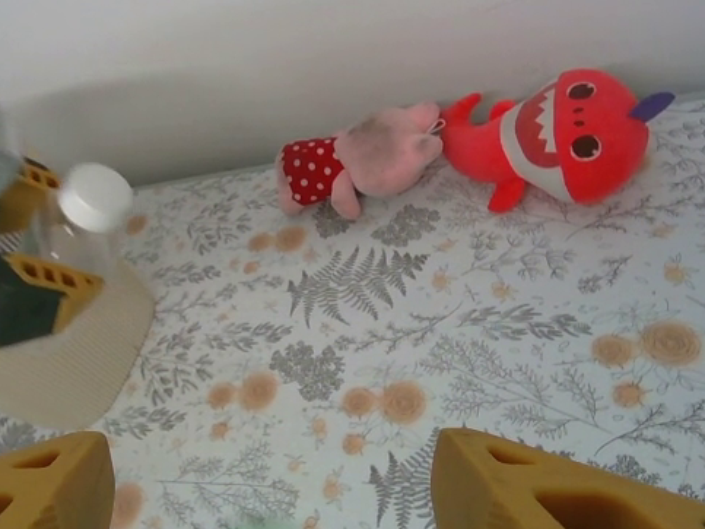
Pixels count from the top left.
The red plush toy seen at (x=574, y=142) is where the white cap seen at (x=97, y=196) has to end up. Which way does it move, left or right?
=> Right
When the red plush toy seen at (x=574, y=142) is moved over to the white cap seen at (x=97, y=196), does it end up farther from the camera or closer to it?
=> Closer
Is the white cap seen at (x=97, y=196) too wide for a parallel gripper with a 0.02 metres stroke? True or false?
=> True
